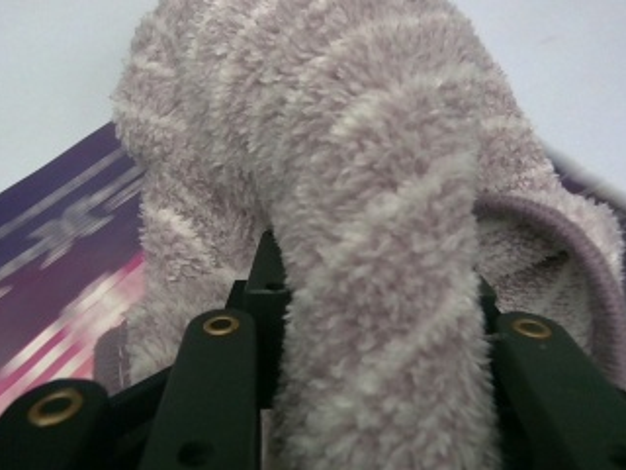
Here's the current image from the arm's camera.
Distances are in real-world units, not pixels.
- pixel x=490, y=24 to pixel x=447, y=281 dist: 14.5 cm.
- closer one (pixel x=619, y=98, pixel x=409, y=63): Pixel x=409, y=63.
- pixel x=400, y=42–pixel x=619, y=98 distance: 11.0 cm.
- pixel x=490, y=24 range from camera: 16.6 cm.
- closer one (pixel x=38, y=108, pixel x=400, y=42): Pixel x=400, y=42.
- estimated depth of pixel x=593, y=237: 8.8 cm.
- lens-to-pixel x=447, y=281 distance: 6.3 cm.
